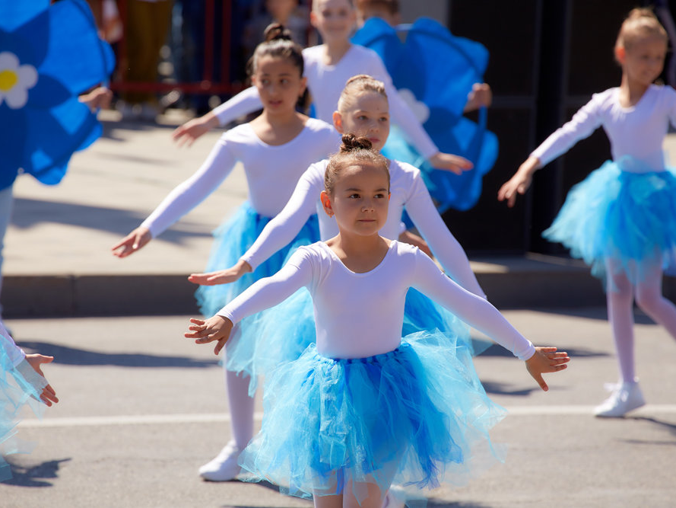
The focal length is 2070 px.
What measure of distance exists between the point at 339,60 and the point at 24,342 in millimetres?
2977

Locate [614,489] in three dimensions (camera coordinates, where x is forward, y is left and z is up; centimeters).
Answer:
(907, -121, -103)

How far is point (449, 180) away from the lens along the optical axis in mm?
14372

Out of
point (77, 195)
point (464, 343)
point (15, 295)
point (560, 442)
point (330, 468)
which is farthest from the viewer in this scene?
point (77, 195)

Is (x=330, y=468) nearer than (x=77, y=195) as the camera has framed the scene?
Yes

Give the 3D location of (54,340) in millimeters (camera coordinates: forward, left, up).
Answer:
(13562, 1857, -563)

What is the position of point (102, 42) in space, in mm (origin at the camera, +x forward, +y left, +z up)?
(12388, 1410, 1265)

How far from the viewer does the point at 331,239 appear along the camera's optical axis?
7.27m

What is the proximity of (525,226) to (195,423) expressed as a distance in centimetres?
767

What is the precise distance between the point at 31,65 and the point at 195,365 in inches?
82.4

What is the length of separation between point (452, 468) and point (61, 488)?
2433 millimetres

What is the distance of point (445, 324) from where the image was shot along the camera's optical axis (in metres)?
8.09

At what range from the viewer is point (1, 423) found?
6977 mm

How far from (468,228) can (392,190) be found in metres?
9.36

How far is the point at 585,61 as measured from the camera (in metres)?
17.6

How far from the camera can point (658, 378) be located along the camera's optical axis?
41.5 feet

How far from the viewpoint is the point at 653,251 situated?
36.7ft

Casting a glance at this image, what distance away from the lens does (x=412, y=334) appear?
7.45 m

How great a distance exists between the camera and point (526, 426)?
10.7 m

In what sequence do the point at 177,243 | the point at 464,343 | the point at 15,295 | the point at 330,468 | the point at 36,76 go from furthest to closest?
the point at 177,243 > the point at 15,295 > the point at 36,76 > the point at 464,343 > the point at 330,468

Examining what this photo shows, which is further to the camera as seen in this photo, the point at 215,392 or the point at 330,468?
the point at 215,392

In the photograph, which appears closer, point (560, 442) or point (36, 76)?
point (560, 442)

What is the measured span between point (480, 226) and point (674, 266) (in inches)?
238
